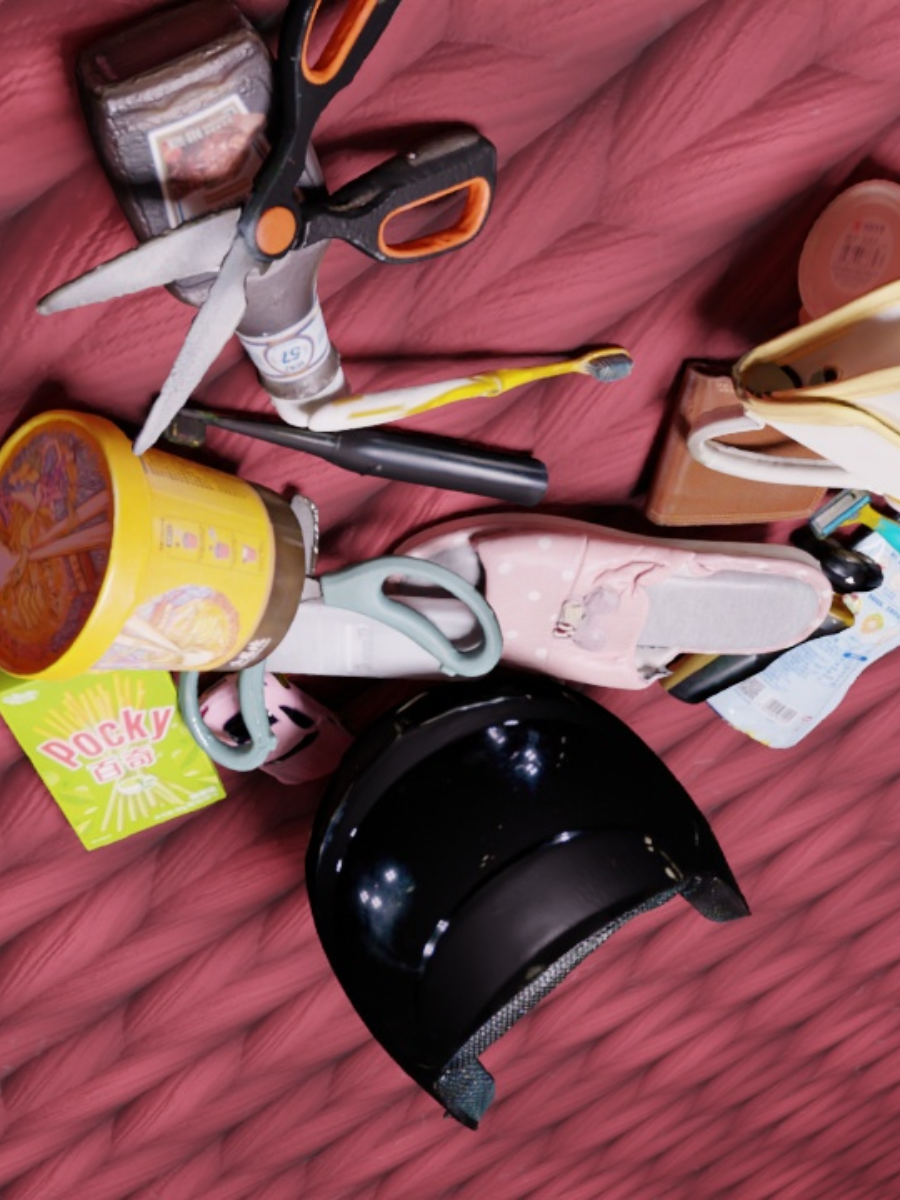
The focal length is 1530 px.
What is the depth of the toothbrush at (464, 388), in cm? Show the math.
Opposite edges: (293, 422), (630, 359)
Real span across the view ≈ 16.7 cm
Span in the image = √((630 - 293)² + (422 - 359)²) = 343 px
Depth = focal length · real span / span in the image = 1530 · 16.7 / 343 = 74.5 cm
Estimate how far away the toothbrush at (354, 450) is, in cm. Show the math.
Opposite edges: (176, 416), (547, 482)
Real span across the view ≈ 18.8 cm
Span in the image = √((547 - 176)² + (482 - 416)²) = 377 px
Depth = focal length · real span / span in the image = 1530 · 18.8 / 377 = 76.3 cm
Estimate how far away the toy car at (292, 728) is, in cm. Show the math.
Opposite edges: (217, 681), (332, 770)
Real span across the view ≈ 8.5 cm
Span in the image = √((332 - 217)² + (770 - 681)²) = 145 px
Depth = focal length · real span / span in the image = 1530 · 8.5 / 145 = 89.7 cm
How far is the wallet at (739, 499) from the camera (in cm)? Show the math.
Opposite edges: (646, 493), (827, 493)
Real span across the view ≈ 10.4 cm
Span in the image = 827 - 646 = 181 px
Depth = focal length · real span / span in the image = 1530 · 10.4 / 181 = 87.9 cm
